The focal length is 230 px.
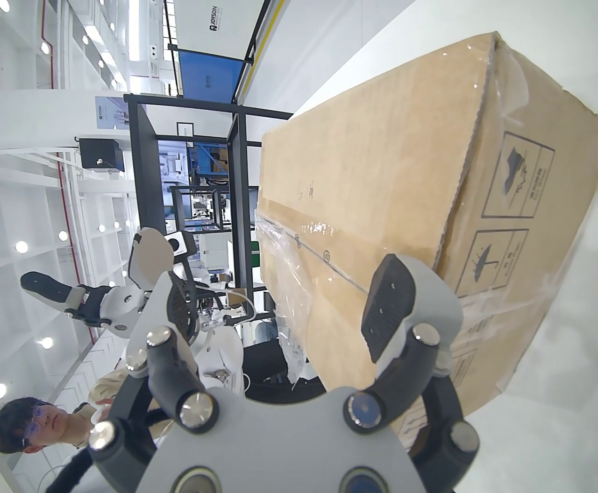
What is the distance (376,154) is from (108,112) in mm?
3877

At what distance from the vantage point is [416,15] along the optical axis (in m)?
0.246

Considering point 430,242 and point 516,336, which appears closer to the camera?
point 430,242

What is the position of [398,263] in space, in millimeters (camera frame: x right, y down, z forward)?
(41, 7, 89)

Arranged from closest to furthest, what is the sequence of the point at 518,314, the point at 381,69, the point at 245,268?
the point at 518,314, the point at 381,69, the point at 245,268

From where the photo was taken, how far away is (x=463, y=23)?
19.8 cm

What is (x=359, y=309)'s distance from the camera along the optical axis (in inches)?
5.77

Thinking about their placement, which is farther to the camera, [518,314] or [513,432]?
[513,432]

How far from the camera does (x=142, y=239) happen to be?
18.9 centimetres

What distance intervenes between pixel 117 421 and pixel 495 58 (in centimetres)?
16.2

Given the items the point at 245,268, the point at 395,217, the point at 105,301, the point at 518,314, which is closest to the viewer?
the point at 395,217

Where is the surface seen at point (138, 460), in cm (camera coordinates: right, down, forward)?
(-3.9, 5.4, 5.2)

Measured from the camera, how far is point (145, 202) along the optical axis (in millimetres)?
702

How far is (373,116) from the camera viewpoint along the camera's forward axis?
11.7 centimetres

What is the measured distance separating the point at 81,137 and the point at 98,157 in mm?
314

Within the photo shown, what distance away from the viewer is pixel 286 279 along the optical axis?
10.32 inches

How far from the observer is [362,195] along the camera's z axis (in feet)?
0.432

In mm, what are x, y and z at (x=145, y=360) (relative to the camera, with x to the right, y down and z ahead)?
(-49, 37, 71)

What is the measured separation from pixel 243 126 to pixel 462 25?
2.132 ft

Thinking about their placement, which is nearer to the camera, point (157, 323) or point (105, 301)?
point (157, 323)

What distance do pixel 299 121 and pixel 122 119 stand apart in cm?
368.6

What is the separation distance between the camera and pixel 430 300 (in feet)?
0.253

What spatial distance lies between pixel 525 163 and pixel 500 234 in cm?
3.2
